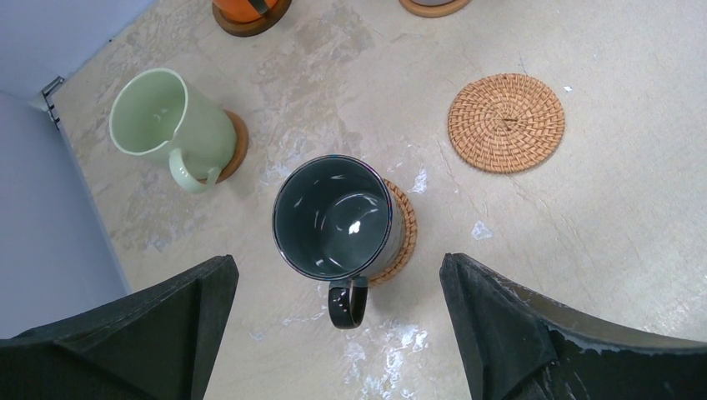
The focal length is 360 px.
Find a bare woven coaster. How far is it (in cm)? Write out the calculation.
Position in the image: (507, 114)
Opposite edges: (453, 144), (559, 101)
Apparent size = √((559 − 453)² + (144 − 101)²) = 114 px
Actual size ≈ 9.9 cm
Distance from the camera = focal length × actual size / apparent size = 360 × 9.9 / 114 = 31.3 cm
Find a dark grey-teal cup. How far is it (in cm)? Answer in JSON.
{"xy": [337, 216], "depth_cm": 34.0}
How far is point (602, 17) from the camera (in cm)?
32.5
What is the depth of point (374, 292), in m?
0.326
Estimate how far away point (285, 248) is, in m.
0.259
